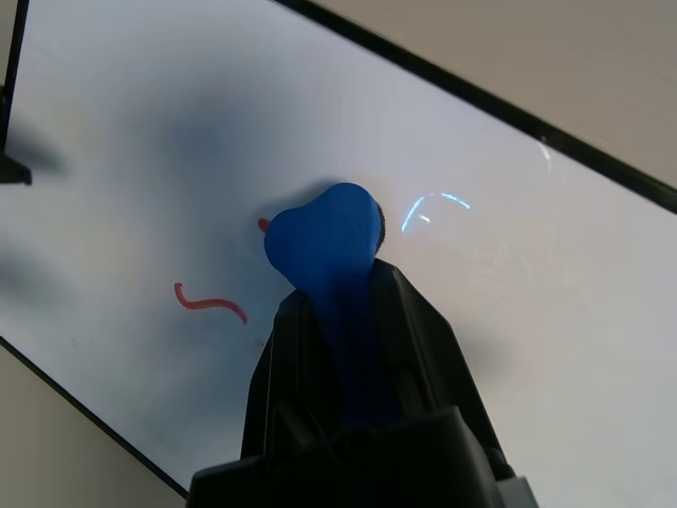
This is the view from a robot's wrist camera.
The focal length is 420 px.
Operator: Which has the larger distance to the camera, the blue eraser at column 323, row 242 or the point at column 261, row 385? Use a full sentence.
Robot: Between the blue eraser at column 323, row 242 and the point at column 261, row 385, the greater distance from the camera belongs to the blue eraser at column 323, row 242.
Operator: the depth at the point at column 441, row 201, in cm? Use a full sentence.
Robot: The point at column 441, row 201 has a depth from the camera of 15.1 centimetres.
Operator: What distance is there between the blue eraser at column 323, row 242 and the point at column 225, row 129, in cm? Use a full sentence.
Robot: The 3D distance between the blue eraser at column 323, row 242 and the point at column 225, row 129 comes to 7.6 centimetres.
Operator: How far away does the point at column 180, row 40 sit from the point where this was shot, in cm? Use a full sentence.
Robot: The range from the camera to the point at column 180, row 40 is 16.0 centimetres.
Operator: Could you estimate how far the point at column 322, row 421 is from the camera, in cm? Use a full sentence.
Robot: Looking through the camera, the point at column 322, row 421 is about 9.2 centimetres away.
Operator: camera to the point at column 225, row 129 distance pls
Use cm. Use a full sentence.
Robot: The estimated depth of the point at column 225, row 129 from the camera is 16.6 centimetres.
Operator: What's the depth of the point at column 511, row 447 in this frame, in cm? Use a full sentence.
Robot: Looking through the camera, the point at column 511, row 447 is about 17.6 centimetres away.
